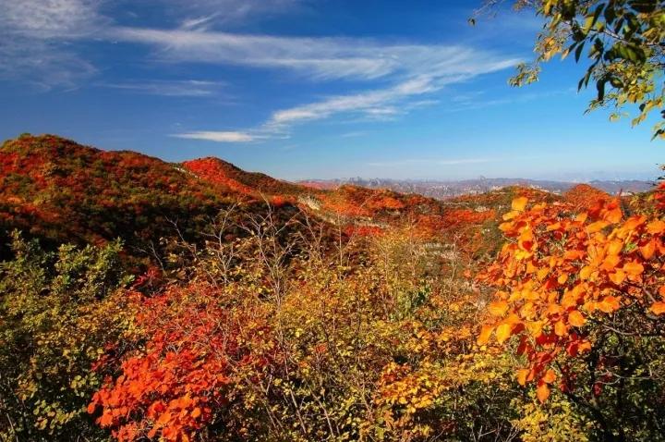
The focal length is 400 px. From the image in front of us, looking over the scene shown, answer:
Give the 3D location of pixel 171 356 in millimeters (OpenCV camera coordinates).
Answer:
(-2970, 2493, 7410)

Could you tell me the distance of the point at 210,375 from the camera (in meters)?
7.11

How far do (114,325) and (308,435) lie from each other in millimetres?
5305

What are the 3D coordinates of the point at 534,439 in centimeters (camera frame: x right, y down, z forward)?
(346, 375, 689)

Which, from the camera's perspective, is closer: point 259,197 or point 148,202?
point 148,202

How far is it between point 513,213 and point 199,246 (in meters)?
25.0

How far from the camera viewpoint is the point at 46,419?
709 centimetres

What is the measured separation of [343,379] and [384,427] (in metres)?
1.11

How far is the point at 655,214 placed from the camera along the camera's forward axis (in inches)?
161

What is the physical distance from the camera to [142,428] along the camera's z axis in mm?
6719

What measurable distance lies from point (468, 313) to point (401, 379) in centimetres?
534

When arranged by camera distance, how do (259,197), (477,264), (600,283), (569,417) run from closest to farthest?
(600,283) → (569,417) → (477,264) → (259,197)

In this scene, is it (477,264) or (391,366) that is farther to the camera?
(477,264)

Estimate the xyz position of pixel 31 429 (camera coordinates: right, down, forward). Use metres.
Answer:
(-6.24, 4.33, 8.35)

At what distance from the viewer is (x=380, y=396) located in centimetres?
712

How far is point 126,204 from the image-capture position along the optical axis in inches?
1058

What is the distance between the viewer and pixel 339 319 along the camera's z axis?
8.55 metres

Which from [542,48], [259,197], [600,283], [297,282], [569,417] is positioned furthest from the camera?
[259,197]

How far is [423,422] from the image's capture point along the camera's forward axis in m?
8.26

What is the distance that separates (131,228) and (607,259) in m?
26.6

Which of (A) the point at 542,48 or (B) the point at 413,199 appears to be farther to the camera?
(B) the point at 413,199

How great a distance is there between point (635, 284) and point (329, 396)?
22.9ft

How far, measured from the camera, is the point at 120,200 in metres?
27.2
